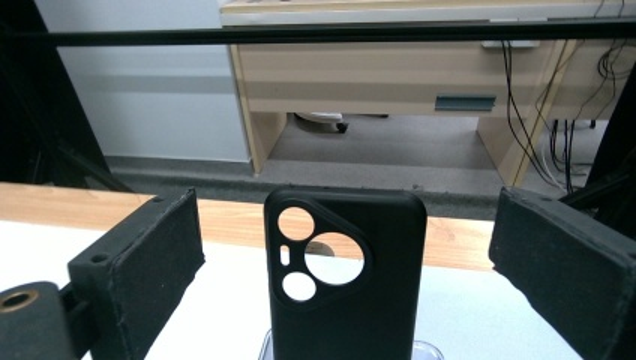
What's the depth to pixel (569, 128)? From where the picture was taken, pixel (569, 128) is about 1.363 meters away.
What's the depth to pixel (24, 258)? From where the picture was taken, pixel (24, 258) is about 0.354 meters away.
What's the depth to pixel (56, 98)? From where the picture was taken, pixel (56, 98) is about 1.243 meters away.
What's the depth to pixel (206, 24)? From where the picture was taken, pixel (206, 24) is about 1.213 meters away.
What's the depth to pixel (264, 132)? From where the picture was taken, pixel (264, 132) is about 1.669 meters away.
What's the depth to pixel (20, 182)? From where the picture was taken, pixel (20, 182) is about 1.324 meters away.
